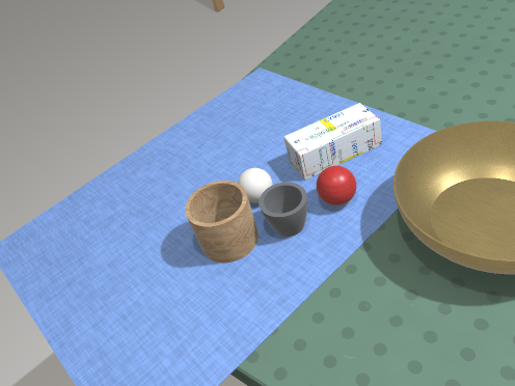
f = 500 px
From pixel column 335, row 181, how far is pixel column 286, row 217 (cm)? 6.7
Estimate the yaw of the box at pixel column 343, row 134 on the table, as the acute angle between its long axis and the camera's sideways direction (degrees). 23
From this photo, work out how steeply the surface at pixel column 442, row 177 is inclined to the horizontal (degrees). 39
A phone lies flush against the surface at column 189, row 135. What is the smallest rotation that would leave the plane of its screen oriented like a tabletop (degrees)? 0
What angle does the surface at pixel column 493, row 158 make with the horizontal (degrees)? 45
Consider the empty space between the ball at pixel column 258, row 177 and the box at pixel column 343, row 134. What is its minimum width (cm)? 3.8
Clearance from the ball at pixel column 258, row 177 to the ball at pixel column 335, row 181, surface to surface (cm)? 5.1
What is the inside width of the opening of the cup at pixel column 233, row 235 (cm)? 5.6
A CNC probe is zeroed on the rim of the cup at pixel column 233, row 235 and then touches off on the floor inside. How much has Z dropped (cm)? 5.0
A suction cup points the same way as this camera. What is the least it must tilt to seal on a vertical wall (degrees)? 42
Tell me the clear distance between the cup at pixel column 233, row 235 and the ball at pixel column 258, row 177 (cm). 1.4
